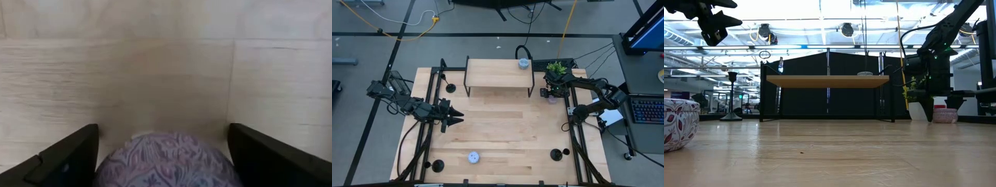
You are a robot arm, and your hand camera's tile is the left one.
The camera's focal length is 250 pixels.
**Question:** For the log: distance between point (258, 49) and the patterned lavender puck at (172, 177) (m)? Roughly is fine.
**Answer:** 0.07 meters

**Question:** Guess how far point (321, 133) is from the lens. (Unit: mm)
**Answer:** 122 millimeters

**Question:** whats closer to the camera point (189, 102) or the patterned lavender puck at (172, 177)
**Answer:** the patterned lavender puck at (172, 177)

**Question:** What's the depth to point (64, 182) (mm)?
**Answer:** 68 millimeters

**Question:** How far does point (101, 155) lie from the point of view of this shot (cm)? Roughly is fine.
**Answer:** 11 centimeters

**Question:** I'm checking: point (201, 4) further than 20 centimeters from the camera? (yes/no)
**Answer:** no

